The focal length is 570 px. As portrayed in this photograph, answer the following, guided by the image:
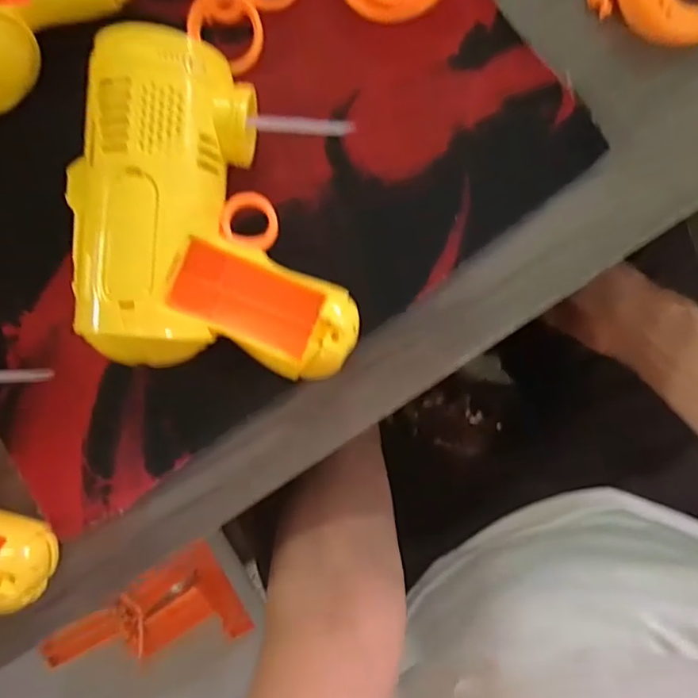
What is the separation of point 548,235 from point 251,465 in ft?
0.581

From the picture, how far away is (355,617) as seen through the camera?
0.274 m

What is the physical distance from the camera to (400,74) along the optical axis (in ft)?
0.863

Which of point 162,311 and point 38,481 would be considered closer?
point 162,311

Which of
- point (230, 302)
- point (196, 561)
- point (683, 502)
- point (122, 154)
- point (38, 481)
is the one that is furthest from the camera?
point (196, 561)

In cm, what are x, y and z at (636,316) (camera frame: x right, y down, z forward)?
(16.4, -1.8, 32.2)

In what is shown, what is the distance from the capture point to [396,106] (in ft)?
0.861

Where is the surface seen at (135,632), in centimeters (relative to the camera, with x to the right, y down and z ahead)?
(-21.8, 29.0, 57.7)

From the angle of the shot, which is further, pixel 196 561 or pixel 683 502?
pixel 196 561

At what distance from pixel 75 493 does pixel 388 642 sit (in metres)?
0.173

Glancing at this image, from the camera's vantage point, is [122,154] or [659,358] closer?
[122,154]

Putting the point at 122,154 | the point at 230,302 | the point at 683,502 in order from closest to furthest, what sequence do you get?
the point at 122,154 → the point at 230,302 → the point at 683,502

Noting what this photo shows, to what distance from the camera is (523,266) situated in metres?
0.260

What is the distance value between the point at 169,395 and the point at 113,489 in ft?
0.190

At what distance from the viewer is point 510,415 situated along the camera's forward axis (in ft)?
1.569

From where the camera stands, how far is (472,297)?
26.2 centimetres

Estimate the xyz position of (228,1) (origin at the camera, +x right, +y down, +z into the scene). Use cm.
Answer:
(-5.7, -16.4, 26.6)

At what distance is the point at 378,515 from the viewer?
0.340 m

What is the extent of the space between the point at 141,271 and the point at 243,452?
0.102 metres

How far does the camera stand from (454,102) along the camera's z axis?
0.260 meters

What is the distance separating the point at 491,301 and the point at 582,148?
7.7 centimetres

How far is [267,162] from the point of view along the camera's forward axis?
266 millimetres

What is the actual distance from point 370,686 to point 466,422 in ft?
0.859
